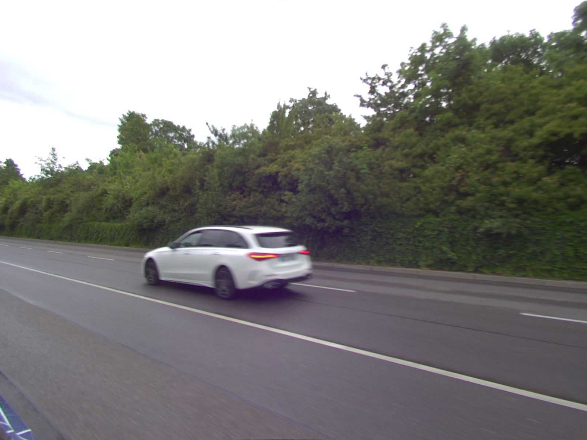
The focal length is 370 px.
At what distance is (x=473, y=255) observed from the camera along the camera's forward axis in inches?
395

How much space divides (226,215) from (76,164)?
111ft

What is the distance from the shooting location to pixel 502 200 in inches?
392

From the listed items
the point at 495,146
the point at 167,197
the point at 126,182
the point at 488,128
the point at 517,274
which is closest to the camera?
the point at 517,274

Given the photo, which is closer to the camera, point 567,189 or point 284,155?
point 567,189

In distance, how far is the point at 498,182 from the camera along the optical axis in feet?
32.5

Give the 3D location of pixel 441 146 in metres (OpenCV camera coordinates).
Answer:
(4.94, -2.39, 12.34)

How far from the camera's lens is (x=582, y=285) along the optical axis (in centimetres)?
814

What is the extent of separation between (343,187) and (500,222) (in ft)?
15.3

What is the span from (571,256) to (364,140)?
7.83 metres

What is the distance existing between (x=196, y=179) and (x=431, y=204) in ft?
34.5

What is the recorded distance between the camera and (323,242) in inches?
258

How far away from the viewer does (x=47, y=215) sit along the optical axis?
33.4m

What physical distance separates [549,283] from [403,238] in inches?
153

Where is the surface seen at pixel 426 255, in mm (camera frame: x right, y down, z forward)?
(3899, 992, 10822)

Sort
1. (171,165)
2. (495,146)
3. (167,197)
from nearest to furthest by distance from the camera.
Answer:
1. (495,146)
2. (167,197)
3. (171,165)

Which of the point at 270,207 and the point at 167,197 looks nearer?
the point at 270,207

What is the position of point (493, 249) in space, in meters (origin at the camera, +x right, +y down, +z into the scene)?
(5.25, 0.76, 9.72)

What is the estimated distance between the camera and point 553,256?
8.90 m

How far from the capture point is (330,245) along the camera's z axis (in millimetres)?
6552

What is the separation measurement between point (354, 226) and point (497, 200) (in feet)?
14.1

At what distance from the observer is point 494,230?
9.74 meters

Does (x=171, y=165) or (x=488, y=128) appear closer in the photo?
(x=488, y=128)
